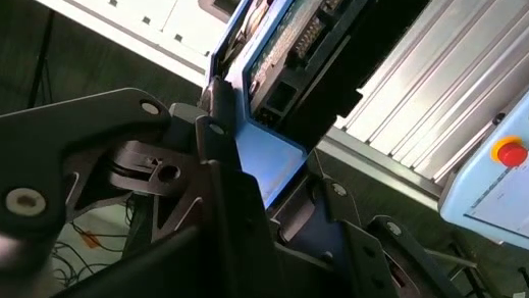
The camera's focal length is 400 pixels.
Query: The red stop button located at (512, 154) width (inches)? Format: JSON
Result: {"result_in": 1.2}
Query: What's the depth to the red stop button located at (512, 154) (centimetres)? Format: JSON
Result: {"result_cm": 46.9}
